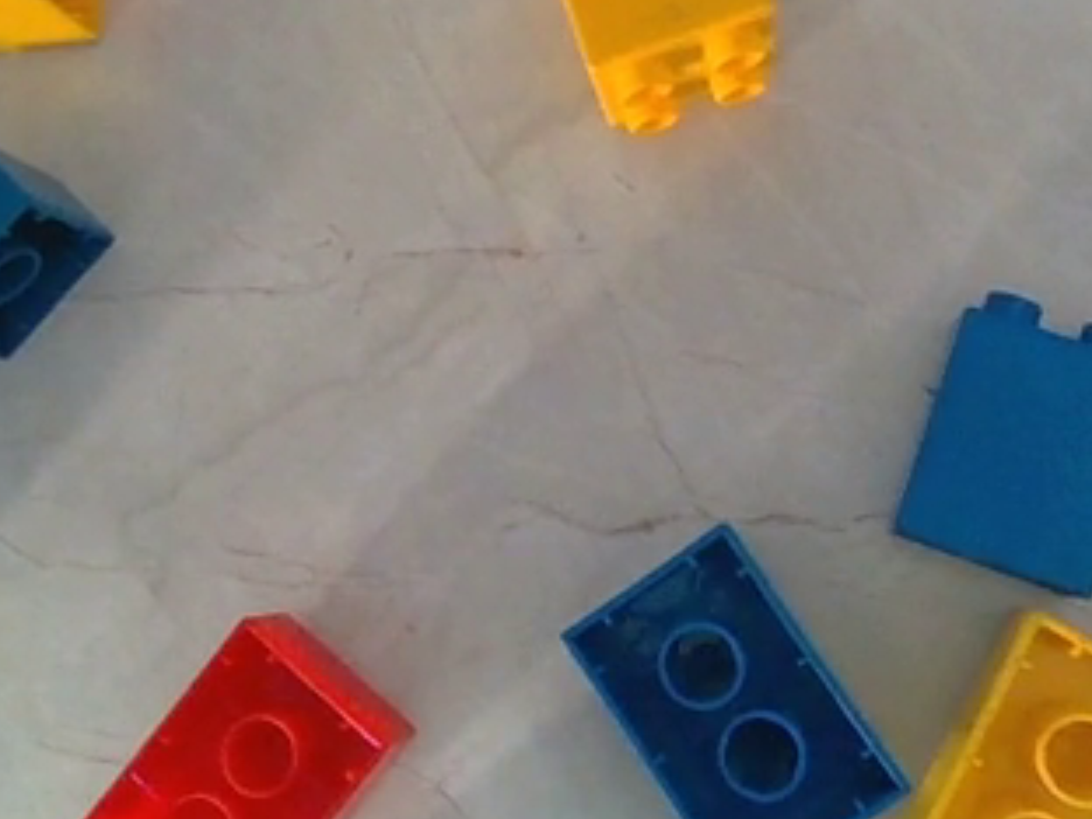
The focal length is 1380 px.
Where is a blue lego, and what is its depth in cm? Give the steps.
Location: (733, 705)
Opposite edges: (650, 771), (816, 655)
Size in pixels = sqrt((816 - 650)**2 + (771 - 655)**2) = 203 px
Actual size ~ 3.1 cm
Distance from the camera = focal length * actual size / size in pixels = 1380 * 3.1 / 203 = 21.1 cm
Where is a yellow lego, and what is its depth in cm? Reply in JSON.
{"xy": [1051, 810], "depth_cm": 20.2}
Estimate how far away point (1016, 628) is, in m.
0.212
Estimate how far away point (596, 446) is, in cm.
24.2
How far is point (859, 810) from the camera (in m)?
0.205
